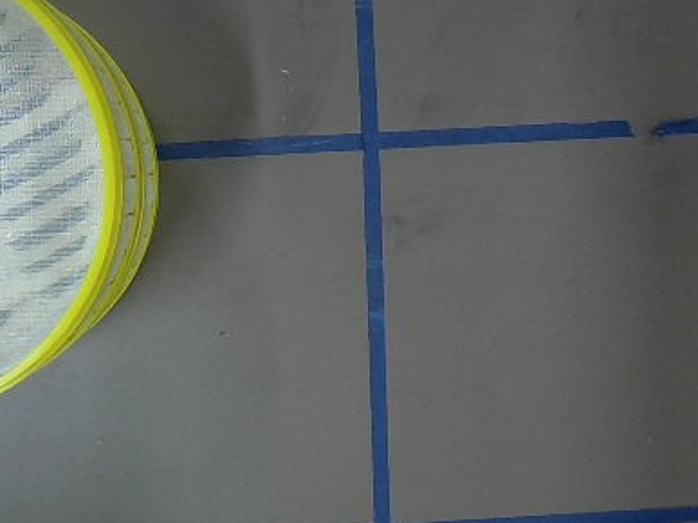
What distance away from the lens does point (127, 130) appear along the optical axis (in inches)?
15.55

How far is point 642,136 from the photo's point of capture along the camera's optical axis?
0.499 meters

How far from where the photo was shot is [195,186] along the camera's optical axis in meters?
0.483

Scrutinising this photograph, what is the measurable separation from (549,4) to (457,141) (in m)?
0.093

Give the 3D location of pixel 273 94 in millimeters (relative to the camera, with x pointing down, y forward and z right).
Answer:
(-96, 479, -44)

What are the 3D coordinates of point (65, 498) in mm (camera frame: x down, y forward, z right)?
(144, 502, -171)

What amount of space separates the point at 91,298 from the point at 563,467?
0.310 m

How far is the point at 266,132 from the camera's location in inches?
18.97

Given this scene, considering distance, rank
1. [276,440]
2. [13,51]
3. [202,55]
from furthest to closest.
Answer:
[276,440]
[202,55]
[13,51]

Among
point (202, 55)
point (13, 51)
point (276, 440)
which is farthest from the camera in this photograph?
point (276, 440)

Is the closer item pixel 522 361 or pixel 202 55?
pixel 202 55

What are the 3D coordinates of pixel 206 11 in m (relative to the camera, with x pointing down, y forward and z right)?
(-0.142, 0.470, -0.081)

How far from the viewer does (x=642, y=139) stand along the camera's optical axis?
500mm

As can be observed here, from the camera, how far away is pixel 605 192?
1.647ft

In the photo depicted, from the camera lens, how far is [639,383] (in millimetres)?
519

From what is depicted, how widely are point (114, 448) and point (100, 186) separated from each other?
0.184 meters

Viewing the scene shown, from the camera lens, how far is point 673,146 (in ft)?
1.645

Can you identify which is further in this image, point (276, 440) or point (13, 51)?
point (276, 440)

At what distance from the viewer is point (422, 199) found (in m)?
0.494

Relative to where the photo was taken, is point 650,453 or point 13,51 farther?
point 650,453

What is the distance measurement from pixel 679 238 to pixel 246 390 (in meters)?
0.272

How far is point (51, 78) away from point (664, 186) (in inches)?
13.72

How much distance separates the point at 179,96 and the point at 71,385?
0.183 m
